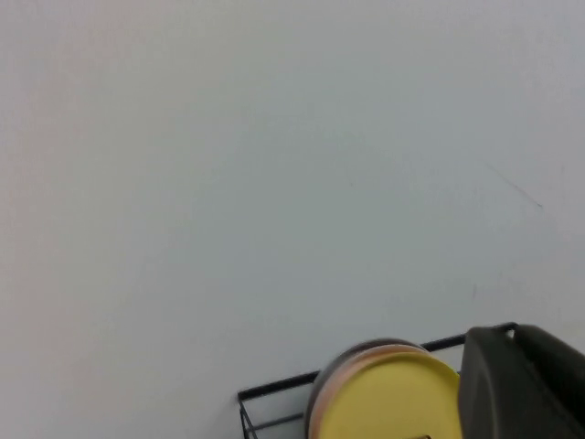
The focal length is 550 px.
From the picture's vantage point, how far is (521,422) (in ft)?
0.247

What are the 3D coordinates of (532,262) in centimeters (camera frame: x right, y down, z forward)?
(34.7, 5.1, 79.4)

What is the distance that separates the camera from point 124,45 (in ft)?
1.994

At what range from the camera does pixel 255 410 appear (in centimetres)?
74.4

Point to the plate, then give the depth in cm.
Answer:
(384, 397), 65.0 cm

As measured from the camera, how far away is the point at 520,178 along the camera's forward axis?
75.7cm

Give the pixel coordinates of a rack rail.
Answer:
[274,386]

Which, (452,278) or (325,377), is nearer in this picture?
(325,377)

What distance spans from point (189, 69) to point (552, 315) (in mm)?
620

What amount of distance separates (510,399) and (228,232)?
23.97 inches

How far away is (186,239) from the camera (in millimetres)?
668

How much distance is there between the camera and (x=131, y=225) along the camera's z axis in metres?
0.648

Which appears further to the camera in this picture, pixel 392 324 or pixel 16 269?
pixel 392 324

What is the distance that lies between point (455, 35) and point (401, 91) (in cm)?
9.7

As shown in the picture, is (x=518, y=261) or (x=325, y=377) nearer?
(x=325, y=377)

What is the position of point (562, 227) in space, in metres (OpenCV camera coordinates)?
(0.387, 0.000, 0.790)

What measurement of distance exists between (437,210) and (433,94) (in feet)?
0.499

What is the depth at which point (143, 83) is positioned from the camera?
621 millimetres

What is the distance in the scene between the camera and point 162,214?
25.78 inches
